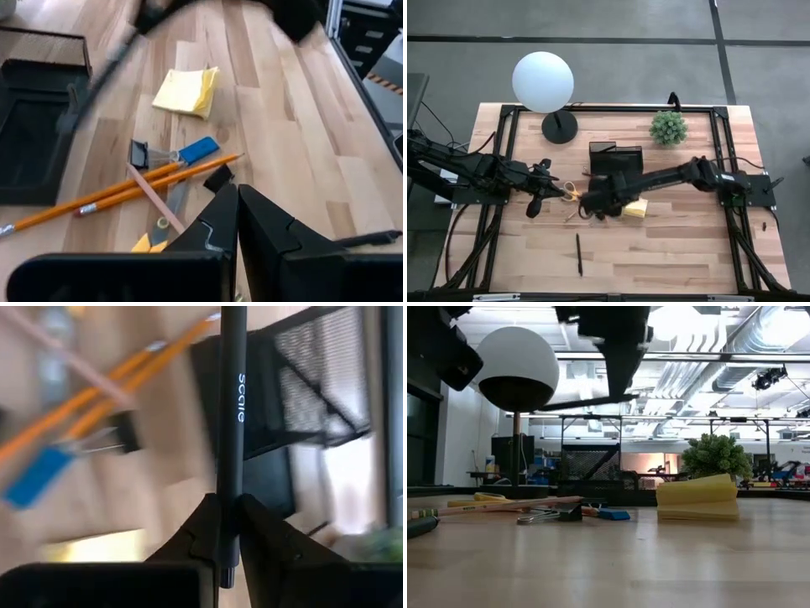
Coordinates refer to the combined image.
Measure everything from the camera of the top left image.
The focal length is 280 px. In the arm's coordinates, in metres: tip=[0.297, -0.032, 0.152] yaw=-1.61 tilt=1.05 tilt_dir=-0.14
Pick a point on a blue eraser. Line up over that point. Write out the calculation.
Blue eraser: pixel (197, 151)
Going straight down, the gripper lands at: (194, 294)
Offset right in the image ≈ -0.006 m
Offset up in the image ≈ 0.149 m
Image right, in the arm's axes = (cos(yaw), sin(yaw)) = (cos(-1.61), sin(-1.61)) = (-0.039, -0.999)
Image up, in the arm's axes = (-sin(yaw), cos(yaw)) = (0.999, -0.039)
Move = offset right * image right + offset up * image up = -0.006 * (-0.039, -0.999) + 0.149 * (0.999, -0.039) = (0.149, 0.000) m
New position = tip + move = (0.297, -0.032) + (0.149, 0.000) = (0.446, -0.032) m
Length of the move = sqrt(0.149^2 + 0.000^2) = 0.149 m
Lined up before the move (within 0.02 m)? 0.149 >= 0.02, so no
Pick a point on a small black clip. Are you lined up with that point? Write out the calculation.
Small black clip: pixel (138, 154)
Going straight down, the gripper lands at: (194, 294)
Offset right in the image ≈ -0.070 m
Offset up in the image ≈ 0.133 m
Image right, in the arm's axes = (cos(yaw), sin(yaw)) = (cos(-1.61), sin(-1.61)) = (-0.039, -0.999)
Image up, in the arm's axes = (-sin(yaw), cos(yaw)) = (0.999, -0.039)
Move = offset right * image right + offset up * image up = -0.070 * (-0.039, -0.999) + 0.133 * (0.999, -0.039) = (0.136, 0.065) m
New position = tip + move = (0.297, -0.032) + (0.136, 0.065) = (0.433, 0.033) m
Length of the move = sqrt(0.136^2 + 0.065^2) = 0.151 m
Lined up (within 0.02 m)? 0.151 >= 0.02, so no
